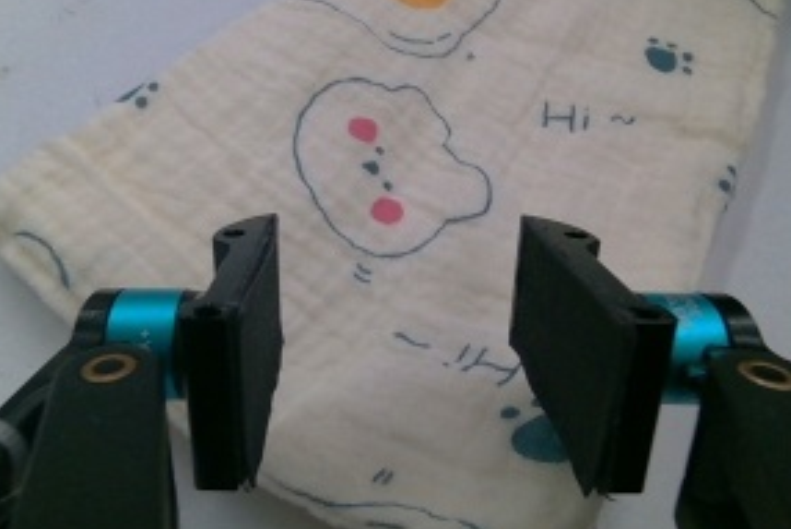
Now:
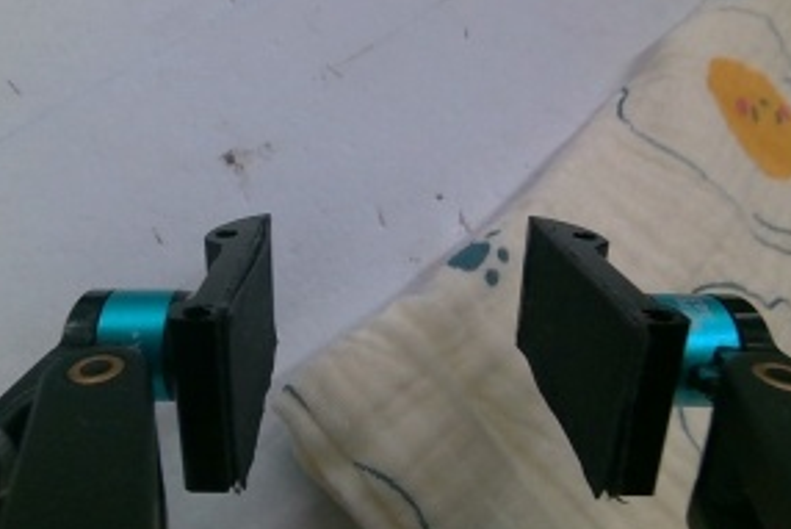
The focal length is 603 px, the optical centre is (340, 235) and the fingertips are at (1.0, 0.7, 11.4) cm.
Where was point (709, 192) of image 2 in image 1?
[339, 19]
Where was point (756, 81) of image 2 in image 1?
out of view
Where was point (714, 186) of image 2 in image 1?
[344, 14]
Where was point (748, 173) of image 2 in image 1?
[386, 5]
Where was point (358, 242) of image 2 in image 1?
[75, 120]
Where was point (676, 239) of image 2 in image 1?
[307, 56]
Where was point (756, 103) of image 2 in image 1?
out of view
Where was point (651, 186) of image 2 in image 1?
[295, 25]
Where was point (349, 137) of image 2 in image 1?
[76, 52]
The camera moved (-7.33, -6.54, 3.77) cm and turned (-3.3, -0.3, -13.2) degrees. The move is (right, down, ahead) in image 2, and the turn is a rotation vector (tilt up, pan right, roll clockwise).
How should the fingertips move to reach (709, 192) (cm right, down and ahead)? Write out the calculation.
Match in image 1: (339, 19)
Lens distortion: small
Corrected for the turn = (339, 19) rotated by (3.3, 0.3, 13.2) degrees = (397, -15)
Disparity in x = 397 - 709 = -312 px
Pixels from centre = 397 - 340 = 57 px
Depth = (focal length * move right - pixels from centre * move ahead) / disparity = (603 * (-7.33) - 57 * 3.77) / (-312) = (-4419.99 - 214.89) / (-312) = -4634.88 / (-312) = 14.9 cm
Right of the camera = (x - centre x) * depth / focal length = (709 - 340) * 14.9 / 603 = 9.1 cm
Down from the camera = (y - centre y) * depth / focal length = (192 - 235) * 14.9 / 603 = -1.1 cm
Offset = (right, down, depth) - fingertips = (9.1, -1.1, 14.9) - (1.0, 0.7, 11.4) = (8.1, -1.8, 3.5) cm
Is that point where the fingertips would close? no
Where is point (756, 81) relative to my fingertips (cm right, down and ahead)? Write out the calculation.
Match in image 1: out of view, so can't triangulate
Depth by eye ≈ 17.9 cm
Right of the camera ≈ 12.5 cm
Down from the camera ≈ -4.6 cm
Offset = (right, down, depth) - fingertips = (12.5, -4.6, 17.9) - (1.0, 0.7, 11.4) = (11.5, -5.3, 6.5) cm
Is that point where the fingertips would close? no
